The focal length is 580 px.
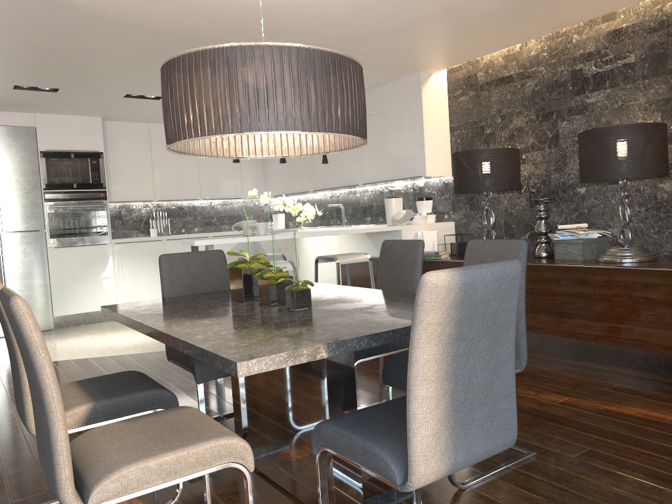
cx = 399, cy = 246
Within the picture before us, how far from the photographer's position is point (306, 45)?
2.03 metres

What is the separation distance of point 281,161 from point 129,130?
3.19 metres

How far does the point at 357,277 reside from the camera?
6220 millimetres

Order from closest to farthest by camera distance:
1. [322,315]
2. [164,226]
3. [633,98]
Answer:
[322,315]
[633,98]
[164,226]

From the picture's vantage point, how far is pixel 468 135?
18.8ft

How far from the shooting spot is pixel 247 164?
845 cm

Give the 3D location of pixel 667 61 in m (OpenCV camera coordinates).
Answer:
(1.92, -1.32, 4.13)

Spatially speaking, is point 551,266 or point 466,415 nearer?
point 466,415

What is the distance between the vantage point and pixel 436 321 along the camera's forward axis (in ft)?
4.68

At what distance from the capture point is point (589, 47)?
15.1ft

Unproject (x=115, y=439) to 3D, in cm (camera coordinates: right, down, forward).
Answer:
(-85, 57, 172)

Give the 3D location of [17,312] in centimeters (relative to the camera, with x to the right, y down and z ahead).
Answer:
(-92, 16, 139)

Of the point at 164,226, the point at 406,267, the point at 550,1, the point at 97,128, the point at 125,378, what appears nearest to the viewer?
the point at 125,378

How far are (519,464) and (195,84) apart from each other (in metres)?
2.00

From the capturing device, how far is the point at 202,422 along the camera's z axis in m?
1.82

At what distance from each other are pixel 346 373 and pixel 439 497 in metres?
0.65

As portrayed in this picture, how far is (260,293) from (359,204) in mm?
4884

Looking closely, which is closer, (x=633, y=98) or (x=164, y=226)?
(x=633, y=98)

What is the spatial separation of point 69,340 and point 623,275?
17.7ft

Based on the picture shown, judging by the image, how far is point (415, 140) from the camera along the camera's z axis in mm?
5826

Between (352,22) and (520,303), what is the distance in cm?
261

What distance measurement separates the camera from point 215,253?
10.9 feet

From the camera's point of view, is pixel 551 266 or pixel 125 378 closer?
pixel 125 378
